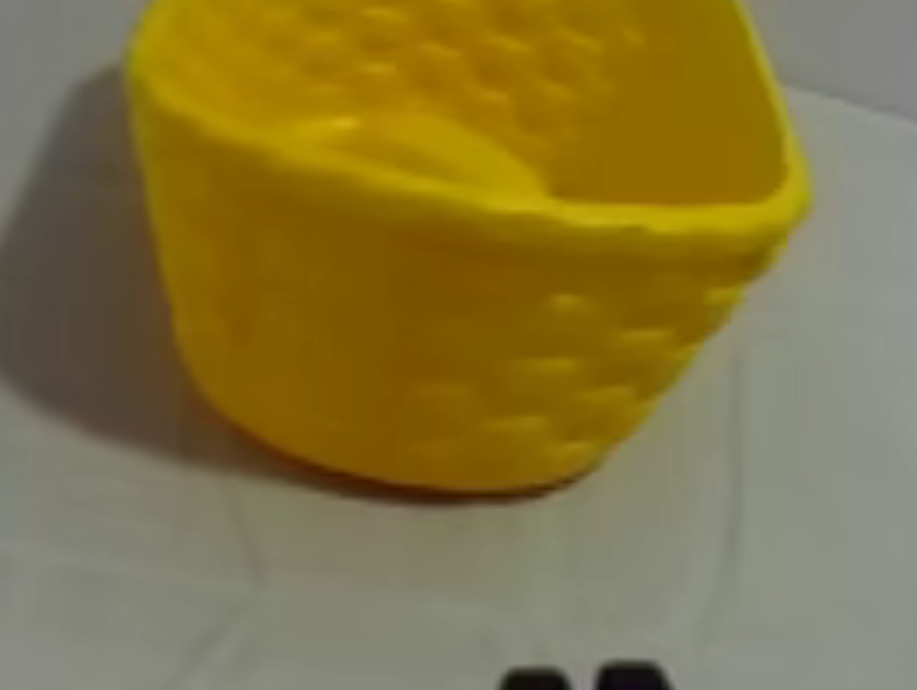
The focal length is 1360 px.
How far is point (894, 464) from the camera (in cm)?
48.7
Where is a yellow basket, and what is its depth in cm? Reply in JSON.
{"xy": [446, 292], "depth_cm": 33.1}
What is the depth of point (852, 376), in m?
0.528
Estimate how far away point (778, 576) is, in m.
0.425
